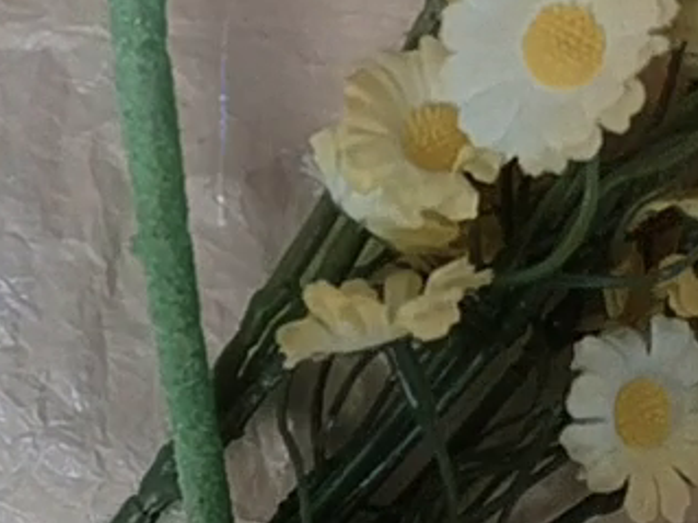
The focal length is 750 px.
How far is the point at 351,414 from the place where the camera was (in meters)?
0.103

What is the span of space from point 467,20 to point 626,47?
15mm

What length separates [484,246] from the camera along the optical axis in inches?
3.05

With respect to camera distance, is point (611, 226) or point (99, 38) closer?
point (611, 226)

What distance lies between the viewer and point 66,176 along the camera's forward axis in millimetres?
115

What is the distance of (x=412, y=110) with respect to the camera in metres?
0.072

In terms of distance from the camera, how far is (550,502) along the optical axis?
10.1cm

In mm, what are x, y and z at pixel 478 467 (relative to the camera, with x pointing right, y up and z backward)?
(17, -26, -90)

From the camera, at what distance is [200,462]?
0.309 ft

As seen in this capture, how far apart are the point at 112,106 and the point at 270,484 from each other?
65 millimetres

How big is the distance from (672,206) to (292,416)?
61mm

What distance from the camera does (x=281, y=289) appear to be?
10.2 cm

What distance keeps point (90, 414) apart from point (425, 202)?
0.238ft

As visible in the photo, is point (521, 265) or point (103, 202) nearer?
point (521, 265)

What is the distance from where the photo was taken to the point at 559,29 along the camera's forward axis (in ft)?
0.208

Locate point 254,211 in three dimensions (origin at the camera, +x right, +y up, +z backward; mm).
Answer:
(-14, 7, -110)

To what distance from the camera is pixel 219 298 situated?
0.111m

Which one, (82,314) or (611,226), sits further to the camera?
(82,314)

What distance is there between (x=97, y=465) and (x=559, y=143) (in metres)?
0.089

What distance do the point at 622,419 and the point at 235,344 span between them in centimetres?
5.7

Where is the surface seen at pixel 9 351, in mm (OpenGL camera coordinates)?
(-57, -16, -117)
